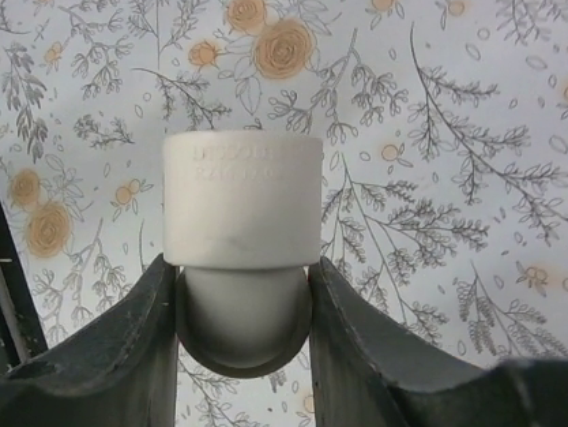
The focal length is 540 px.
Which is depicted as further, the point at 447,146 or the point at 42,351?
the point at 42,351

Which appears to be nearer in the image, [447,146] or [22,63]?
[447,146]

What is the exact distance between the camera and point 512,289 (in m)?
0.264

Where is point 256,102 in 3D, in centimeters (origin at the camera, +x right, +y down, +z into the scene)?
(-1.7, -6.8, 32.9)

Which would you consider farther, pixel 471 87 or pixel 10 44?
pixel 10 44

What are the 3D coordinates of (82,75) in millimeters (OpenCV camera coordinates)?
(-147, -101, 380)

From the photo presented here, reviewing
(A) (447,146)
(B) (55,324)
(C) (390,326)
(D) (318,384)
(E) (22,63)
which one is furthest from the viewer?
(E) (22,63)

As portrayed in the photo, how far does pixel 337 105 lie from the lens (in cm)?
31.1

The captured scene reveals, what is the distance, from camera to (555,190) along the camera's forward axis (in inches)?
10.47

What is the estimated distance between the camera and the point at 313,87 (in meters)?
0.318

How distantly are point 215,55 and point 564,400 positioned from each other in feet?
1.106

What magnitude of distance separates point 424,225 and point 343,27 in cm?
12.8

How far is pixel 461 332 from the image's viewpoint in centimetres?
26.7

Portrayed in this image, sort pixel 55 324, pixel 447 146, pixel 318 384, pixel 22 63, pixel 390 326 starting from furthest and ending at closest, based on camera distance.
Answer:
pixel 22 63
pixel 55 324
pixel 447 146
pixel 318 384
pixel 390 326

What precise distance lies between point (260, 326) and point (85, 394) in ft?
0.213

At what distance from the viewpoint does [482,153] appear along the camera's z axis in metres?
0.280

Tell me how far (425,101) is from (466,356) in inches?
5.29

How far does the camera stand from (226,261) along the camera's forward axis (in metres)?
0.111

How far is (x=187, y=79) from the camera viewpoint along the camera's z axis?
349 millimetres

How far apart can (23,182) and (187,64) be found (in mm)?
150

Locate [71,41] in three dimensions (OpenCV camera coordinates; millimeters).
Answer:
(-160, -129, 390)

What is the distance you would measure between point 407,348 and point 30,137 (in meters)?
0.373

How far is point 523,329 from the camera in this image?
259 millimetres
